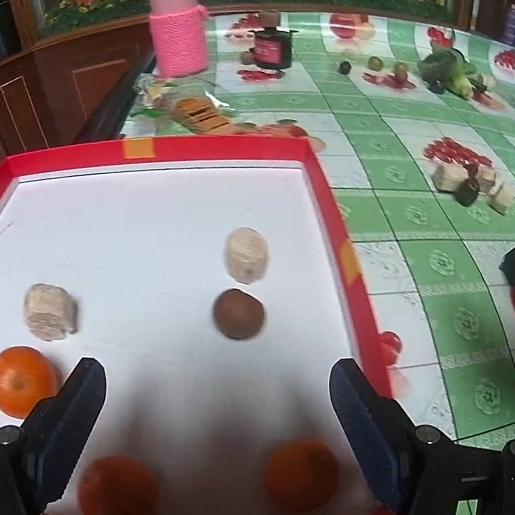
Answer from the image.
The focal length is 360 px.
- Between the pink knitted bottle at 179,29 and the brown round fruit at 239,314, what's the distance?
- 16.6 inches
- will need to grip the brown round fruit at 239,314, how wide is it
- 1.0 inches
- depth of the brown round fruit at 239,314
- 6.6 inches
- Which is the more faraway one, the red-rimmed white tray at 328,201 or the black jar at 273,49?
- the black jar
